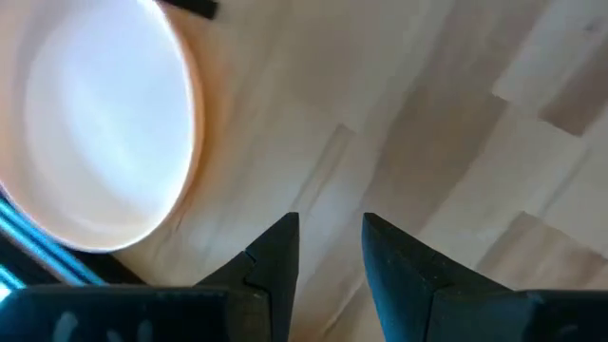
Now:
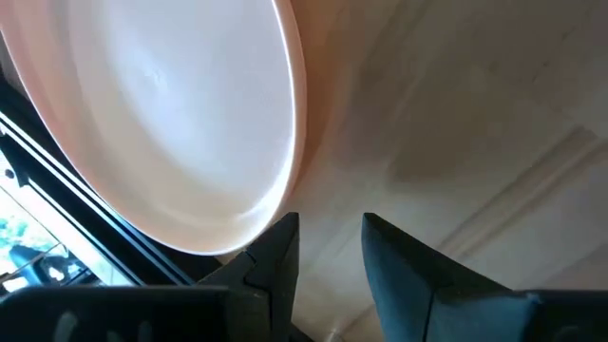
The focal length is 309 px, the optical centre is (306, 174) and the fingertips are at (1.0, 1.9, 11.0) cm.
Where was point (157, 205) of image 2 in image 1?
[69, 215]
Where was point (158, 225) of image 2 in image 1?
[69, 231]
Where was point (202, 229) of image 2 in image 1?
[104, 231]
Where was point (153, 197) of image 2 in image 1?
[67, 208]
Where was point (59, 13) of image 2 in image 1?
[22, 69]
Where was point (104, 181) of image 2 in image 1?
[28, 199]
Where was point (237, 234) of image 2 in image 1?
[135, 232]
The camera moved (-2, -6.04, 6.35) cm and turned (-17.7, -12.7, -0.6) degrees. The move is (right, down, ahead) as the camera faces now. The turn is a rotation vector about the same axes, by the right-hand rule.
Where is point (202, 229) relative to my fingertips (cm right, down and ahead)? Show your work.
Same point in image 1: (104, 231)
Lens distortion: small
Corrected for the turn = (104, 231) rotated by (17.7, 12.7, 0.6) degrees = (192, 132)
Shift in y = 132 − 229 = -97 px
Pixels from centre = 132 − 174 = -42 px
Depth = (focal length × move down − pixels from centre × move ahead) ÷ shift = (309 × (-6.04) − (-42) × 6.35) ÷ (-97) = (-1866.36 − (-266.7)) ÷ (-97) = -1599.66 ÷ (-97) = 16.5 cm
Right of the camera = (x − centre x) × depth ÷ focal length = (202 − 306) × 16.5 ÷ 309 = -5.6 cm
Down from the camera = (y − centre y) × depth ÷ focal length = (229 − 174) × 16.5 ÷ 309 = 2.9 cm
Offset = (right, down, depth) − fingertips = (-5.6, 2.9, 16.5) − (1.0, 1.9, 11.0) = (-6.6, 1.0, 5.5) cm
Between the fingers? no
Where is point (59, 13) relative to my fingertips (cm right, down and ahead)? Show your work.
Same point in image 1: (22, 69)
Lens distortion: small
Corrected for the turn = (22, 69) rotated by (17.7, 12.7, 0.6) degrees = (99, -27)
Shift in x = 99 − 59 = 40 px
Pixels from centre = 99 − 306 = -207 px
Depth = (focal length × move right − pixels from centre × move ahead) ÷ shift = (309 × (-2) − (-207) × 6.35) ÷ 40 = (-618 − (-1314.45)) ÷ 40 = 696.45 ÷ 40 = 17.4 cm
Right of the camera ≈ -14.1 cm
Down from the camera ≈ -9.2 cm
Offset = (right, down, depth) − fingertips = (-14.1, -9.2, 17.4) − (1.0, 1.9, 11.0) = (-15.1, -11.1, 6.4) cm
Between the fingers? no
